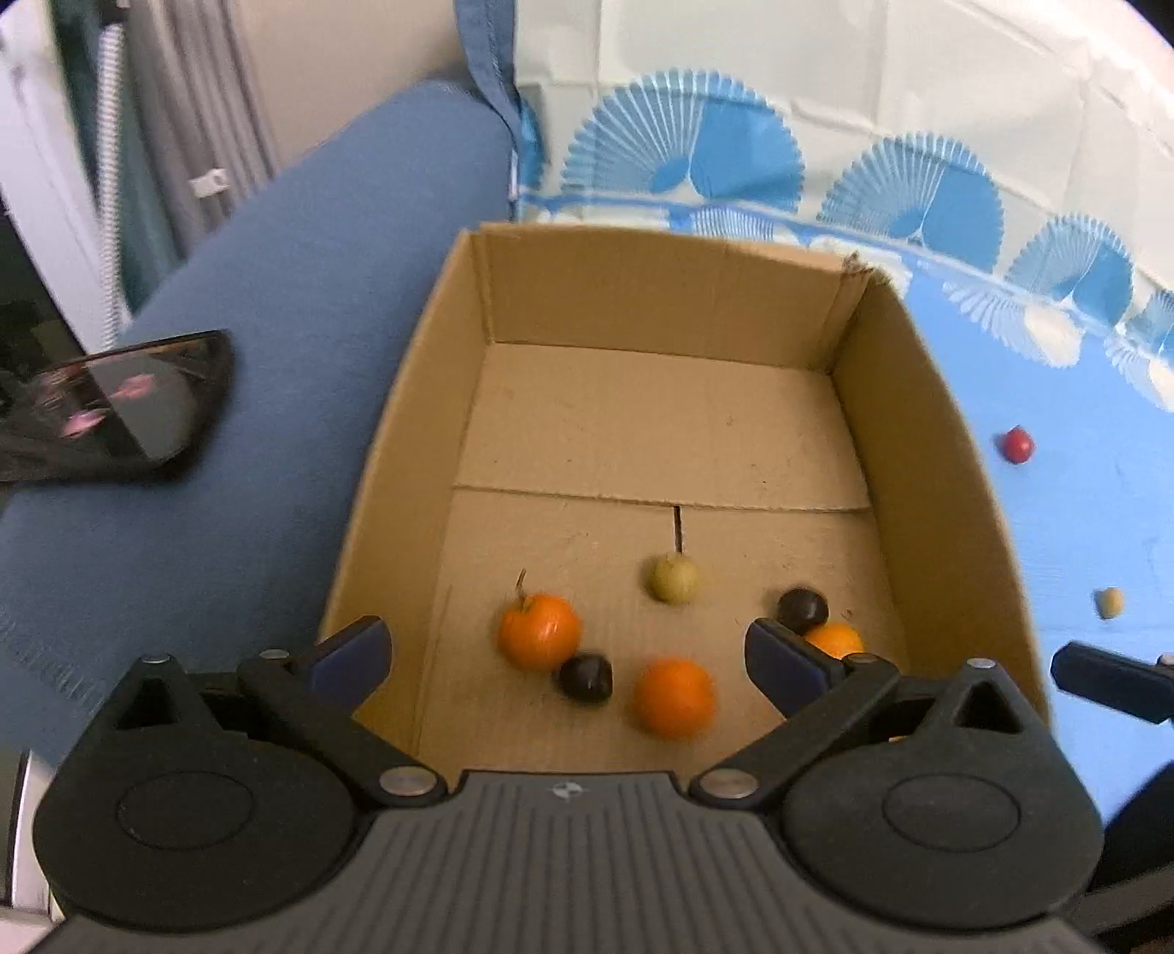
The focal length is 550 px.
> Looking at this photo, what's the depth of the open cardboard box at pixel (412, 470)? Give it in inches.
around 9.8in
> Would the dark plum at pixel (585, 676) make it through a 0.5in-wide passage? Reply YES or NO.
NO
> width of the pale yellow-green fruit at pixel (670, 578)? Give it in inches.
around 1.1in
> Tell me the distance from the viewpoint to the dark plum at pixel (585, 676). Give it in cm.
around 23.8cm
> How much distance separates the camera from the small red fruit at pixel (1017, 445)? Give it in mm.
around 358mm
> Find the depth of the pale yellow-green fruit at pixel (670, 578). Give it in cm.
around 27.6cm
